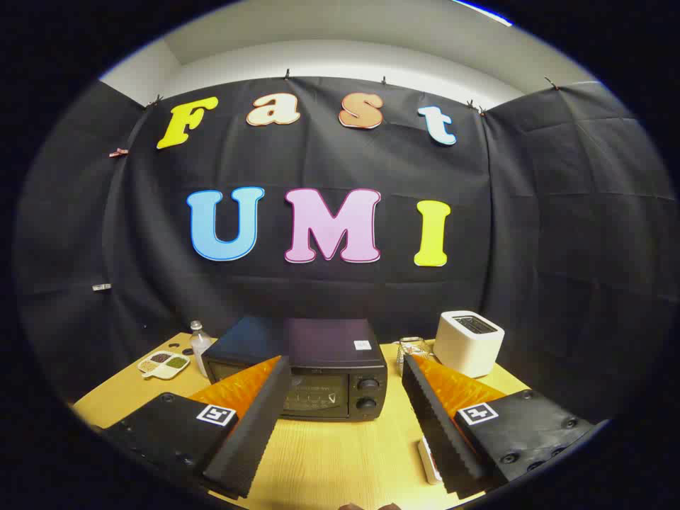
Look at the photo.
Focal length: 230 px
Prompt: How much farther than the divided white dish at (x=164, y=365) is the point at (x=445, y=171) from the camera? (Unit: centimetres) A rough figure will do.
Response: ~46 cm

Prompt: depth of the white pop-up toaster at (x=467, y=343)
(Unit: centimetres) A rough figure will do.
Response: ~44 cm

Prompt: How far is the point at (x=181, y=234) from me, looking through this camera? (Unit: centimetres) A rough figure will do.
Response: ~75 cm

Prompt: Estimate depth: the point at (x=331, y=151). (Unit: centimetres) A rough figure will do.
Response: ~83 cm

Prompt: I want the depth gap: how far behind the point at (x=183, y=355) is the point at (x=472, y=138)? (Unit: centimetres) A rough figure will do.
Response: ~40 cm

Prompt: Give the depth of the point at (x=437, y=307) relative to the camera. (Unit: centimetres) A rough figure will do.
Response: ~89 cm

